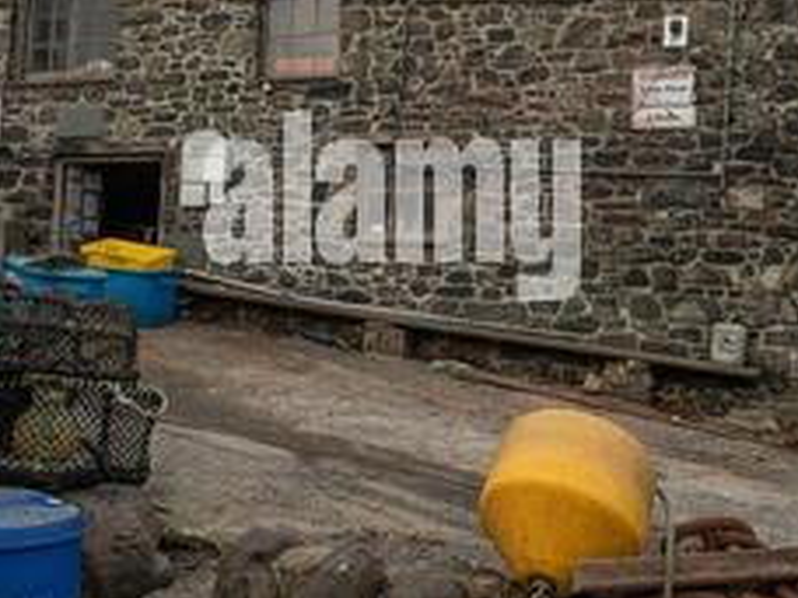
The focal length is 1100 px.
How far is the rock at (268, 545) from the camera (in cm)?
479.7
